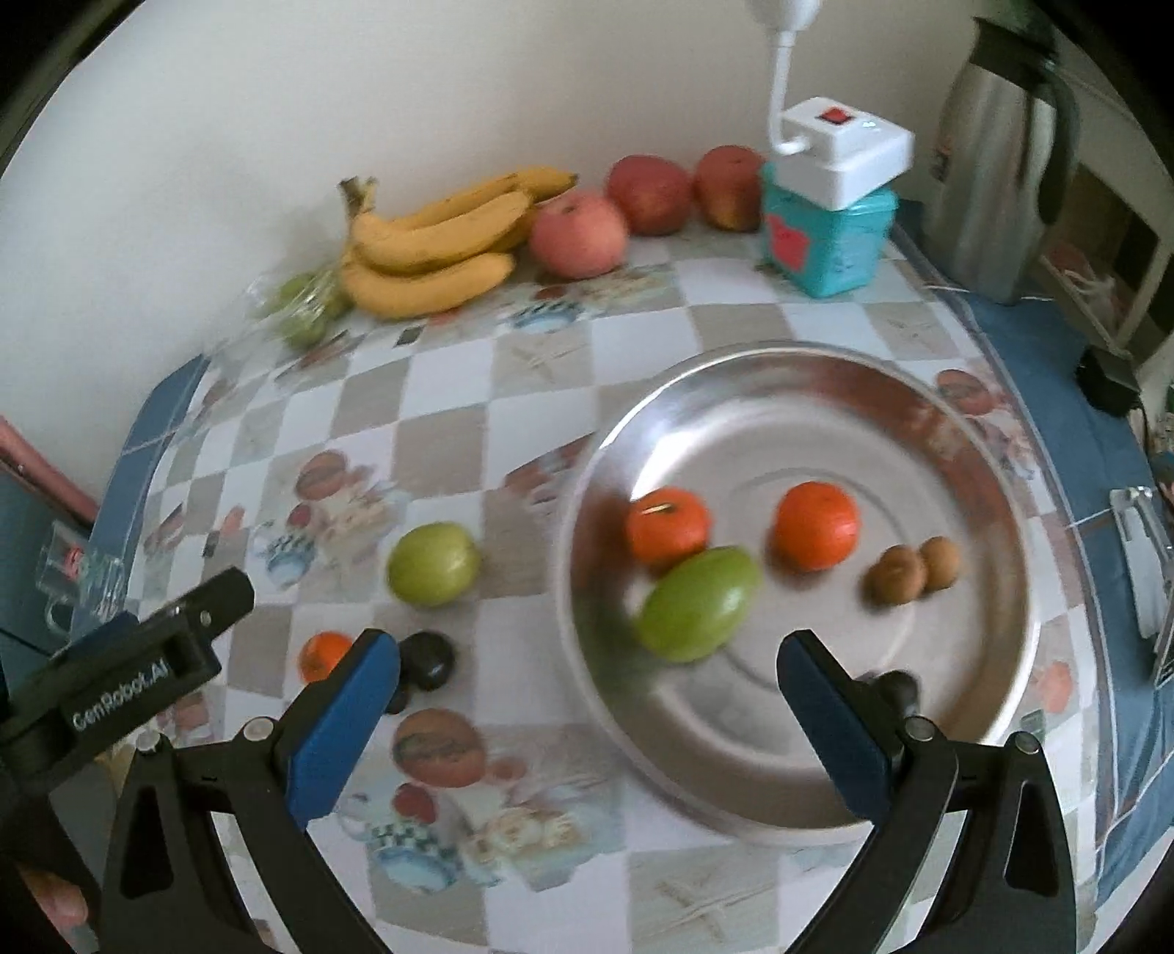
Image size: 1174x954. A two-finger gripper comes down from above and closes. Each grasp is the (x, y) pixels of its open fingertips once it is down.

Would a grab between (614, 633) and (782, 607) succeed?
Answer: Yes

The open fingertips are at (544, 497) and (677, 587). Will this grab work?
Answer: No

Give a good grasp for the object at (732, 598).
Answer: [[630, 502], [737, 659]]

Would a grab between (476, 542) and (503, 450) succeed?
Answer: No

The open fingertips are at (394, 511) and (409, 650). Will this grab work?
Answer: No

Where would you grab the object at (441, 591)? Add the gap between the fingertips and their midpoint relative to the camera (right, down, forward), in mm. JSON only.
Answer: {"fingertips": [[407, 630], [481, 517]], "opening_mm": 67, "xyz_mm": [-70, 34, 212]}

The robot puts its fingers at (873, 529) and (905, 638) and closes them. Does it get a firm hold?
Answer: Yes

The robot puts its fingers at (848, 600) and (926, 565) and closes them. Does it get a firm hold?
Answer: No

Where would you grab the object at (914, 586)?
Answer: [[864, 540], [914, 625]]

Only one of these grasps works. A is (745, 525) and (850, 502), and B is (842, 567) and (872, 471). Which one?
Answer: A

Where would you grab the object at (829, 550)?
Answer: [[755, 500], [860, 576]]

